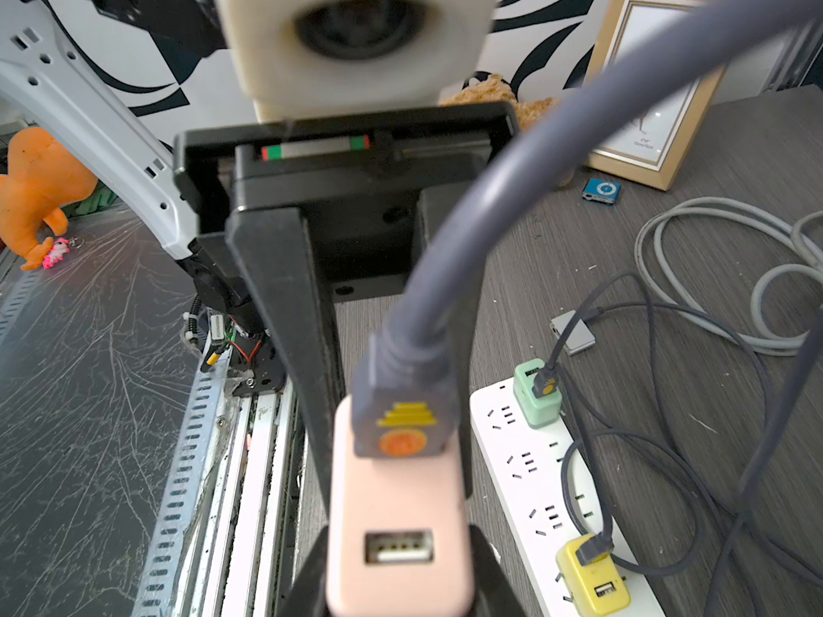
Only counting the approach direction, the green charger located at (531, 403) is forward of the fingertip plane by 19.9cm.
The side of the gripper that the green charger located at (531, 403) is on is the right.
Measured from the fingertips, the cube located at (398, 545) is 2.8cm away.
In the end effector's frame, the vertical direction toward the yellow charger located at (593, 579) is down.
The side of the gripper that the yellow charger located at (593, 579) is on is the right.
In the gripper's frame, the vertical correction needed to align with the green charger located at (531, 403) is 11.6cm down.
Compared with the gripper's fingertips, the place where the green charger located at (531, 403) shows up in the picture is higher.
